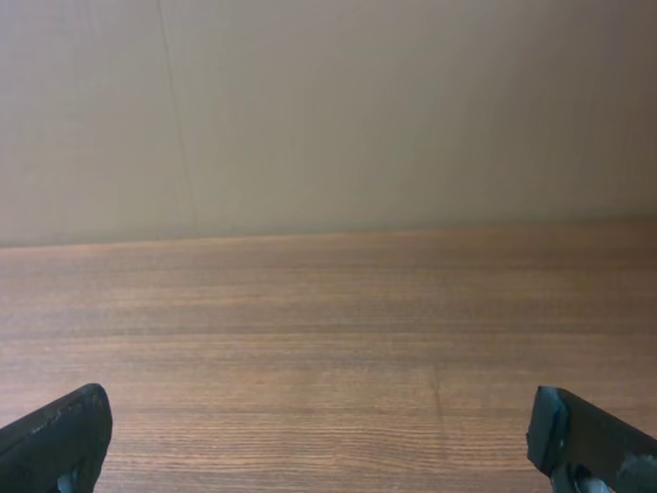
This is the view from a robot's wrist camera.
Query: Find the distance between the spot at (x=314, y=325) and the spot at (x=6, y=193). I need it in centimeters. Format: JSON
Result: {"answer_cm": 52.4}
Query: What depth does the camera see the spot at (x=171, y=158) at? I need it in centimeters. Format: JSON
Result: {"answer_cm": 60.8}
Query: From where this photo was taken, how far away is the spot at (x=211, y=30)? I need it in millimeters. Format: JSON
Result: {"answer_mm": 538}
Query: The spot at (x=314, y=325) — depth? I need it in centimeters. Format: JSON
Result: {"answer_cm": 43.3}
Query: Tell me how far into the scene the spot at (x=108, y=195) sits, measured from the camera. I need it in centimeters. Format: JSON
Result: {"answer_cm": 63.6}
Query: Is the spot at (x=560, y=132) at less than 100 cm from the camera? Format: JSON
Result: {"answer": true}
